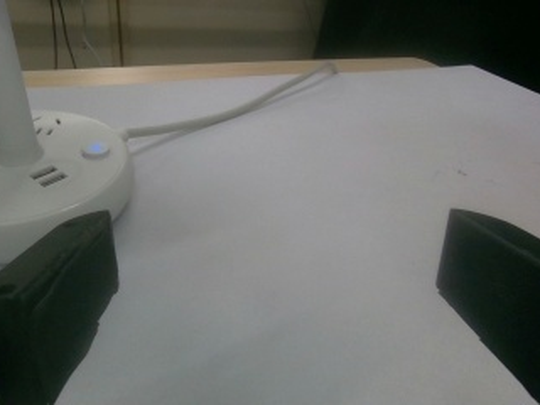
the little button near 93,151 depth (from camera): 20.3 centimeters
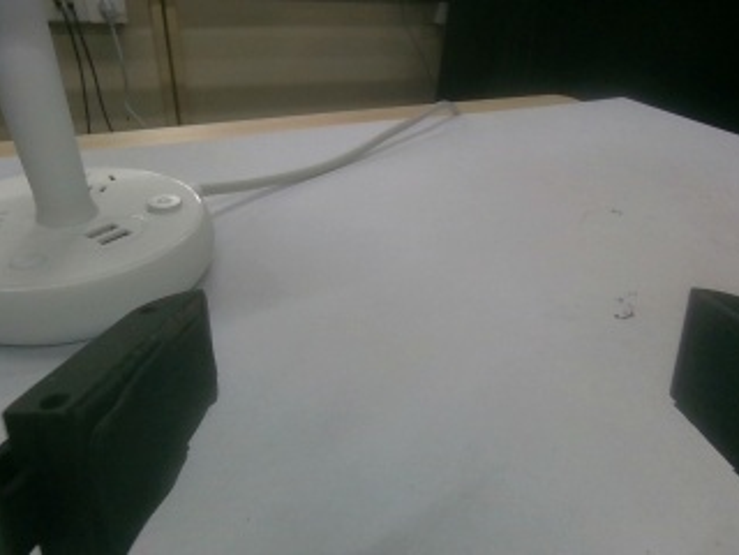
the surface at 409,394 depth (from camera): 19.2 centimeters
